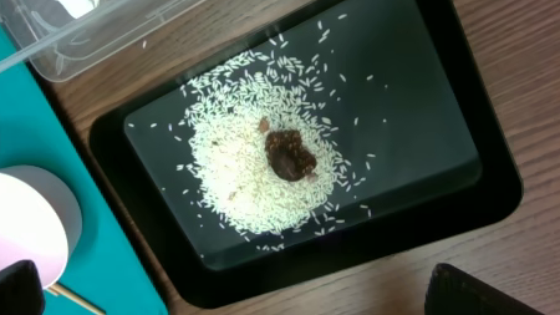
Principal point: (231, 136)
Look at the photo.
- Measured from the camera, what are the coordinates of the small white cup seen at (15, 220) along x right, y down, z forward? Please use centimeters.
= (-20.8, 8.1, 38.6)
